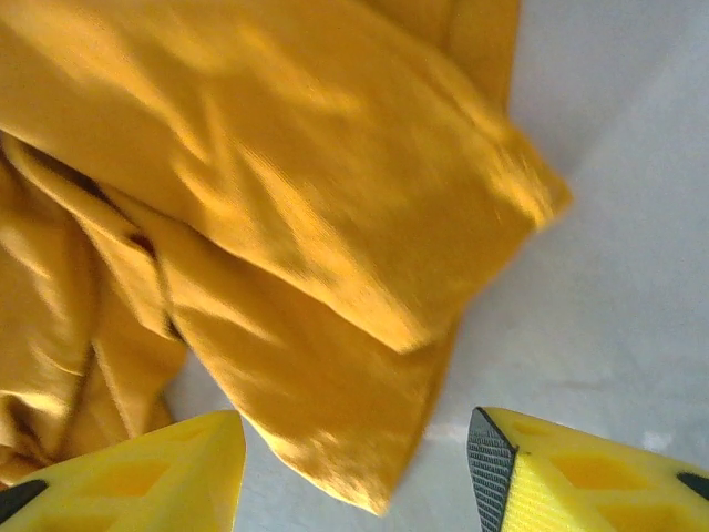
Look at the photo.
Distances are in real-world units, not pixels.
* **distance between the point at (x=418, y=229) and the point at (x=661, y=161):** 5.9 centimetres
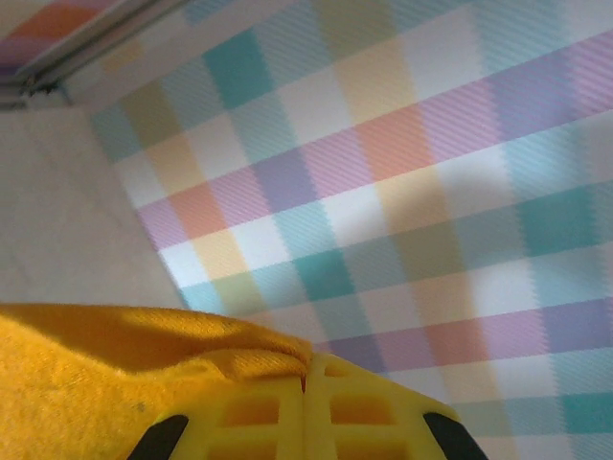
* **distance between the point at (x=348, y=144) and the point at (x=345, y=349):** 37.5 centimetres
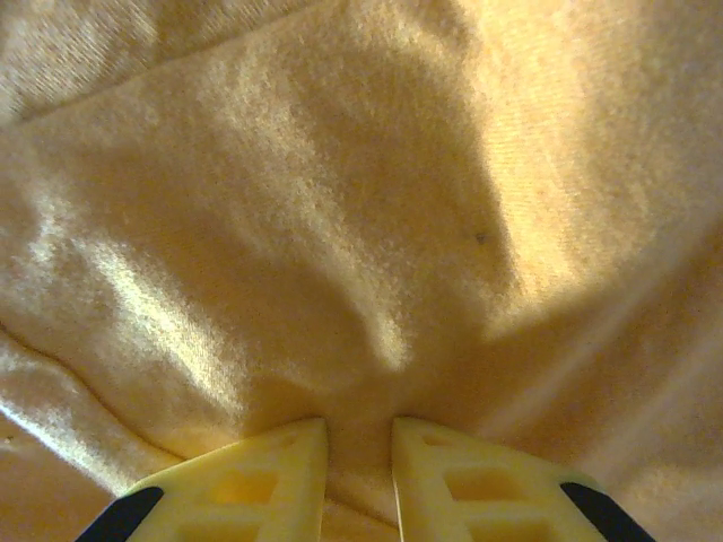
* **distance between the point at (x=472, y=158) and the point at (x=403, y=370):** 3.8 centimetres
